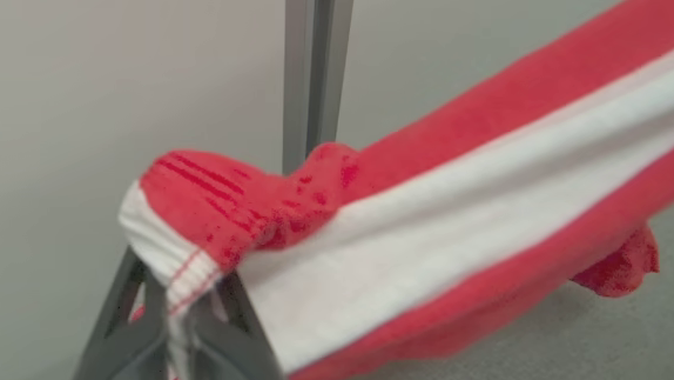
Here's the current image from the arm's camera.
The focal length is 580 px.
What is the distance between the camera and the spot at (x=148, y=147)? Use cm. Round it. Format: JSON
=> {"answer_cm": 41}
Looking at this photo, what's the depth of the spot at (x=223, y=135)? Use cm. Round it. Format: JSON
=> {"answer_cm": 45}
the depth at the spot at (x=134, y=48)? Use cm. Round it. Format: JSON
=> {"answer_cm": 35}
Which is the far one, the spot at (x=500, y=157) or the spot at (x=431, y=81)? Format: JSON
=> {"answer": "spot at (x=431, y=81)"}
Straight-line distance, the spot at (x=29, y=371) to the spot at (x=148, y=147)? Use cm. Round it. Format: JSON
=> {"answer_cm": 26}
What's the distance to the spot at (x=307, y=130) from the camera position? Use cm. Round it. Format: JSON
=> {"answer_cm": 52}
Say the depth of the spot at (x=29, y=371). Use cm. Round it. Format: JSON
=> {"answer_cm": 49}
Measure the spot at (x=500, y=157) to the spot at (x=223, y=135), straight line. Use cm. Round it. Format: JSON
=> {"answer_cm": 36}
